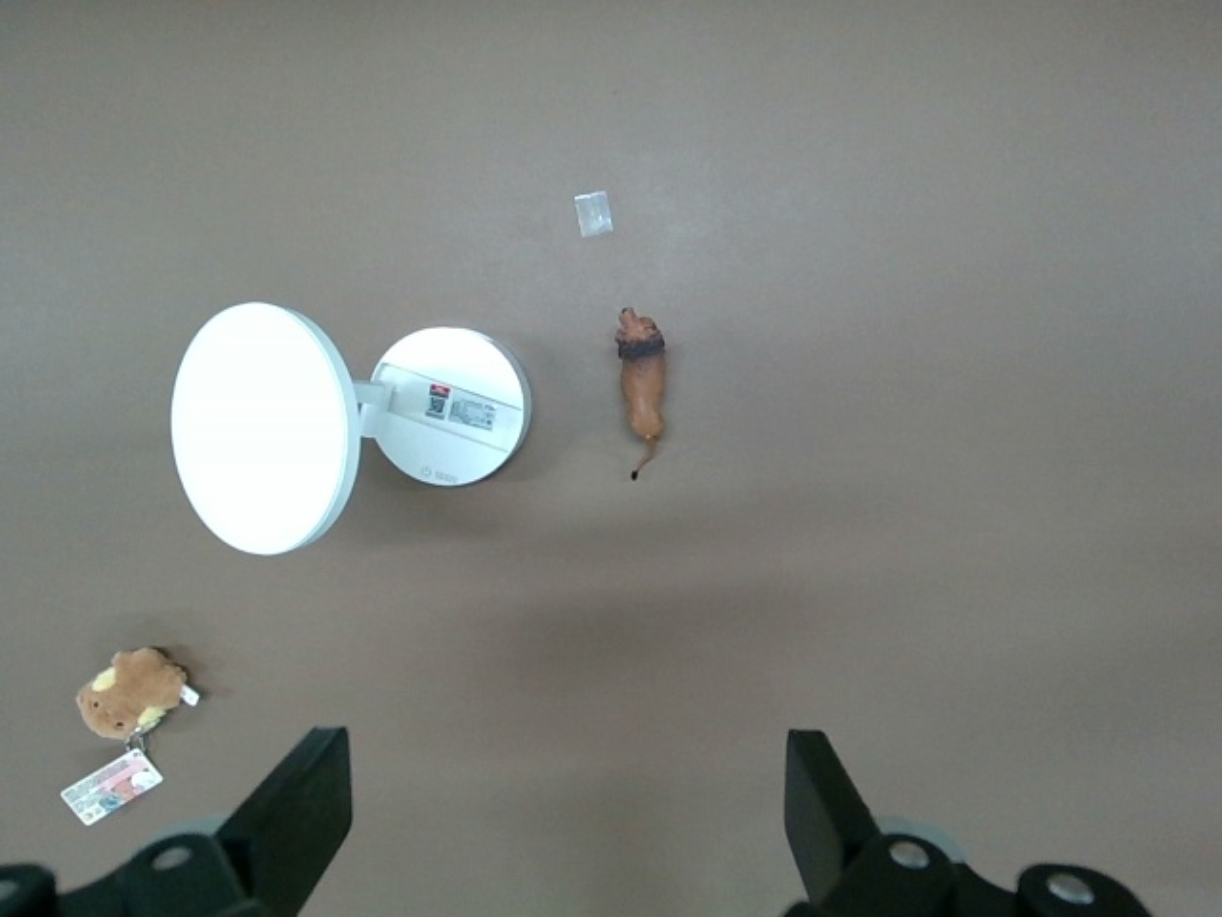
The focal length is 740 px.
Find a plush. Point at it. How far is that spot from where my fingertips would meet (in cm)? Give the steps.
Where the fingertips would meet: pixel (570, 746), depth: about 16.4 cm
Plush: pixel (128, 698), depth: about 58.9 cm
Forward = object depth - fingertip depth = 58.9 - 16.4 = 42.5 cm
Right of the fingertips: about -38.2 cm
Down from the fingertips: about 12.4 cm
Distance = sqrt(forward^2 + right^2 + down^2) = sqrt(42.5^2 + (-38.2)^2 + 12.4^2) = 58.5 cm
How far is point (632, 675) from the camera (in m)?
0.61
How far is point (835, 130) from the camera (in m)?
0.54
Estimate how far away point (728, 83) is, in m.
0.54
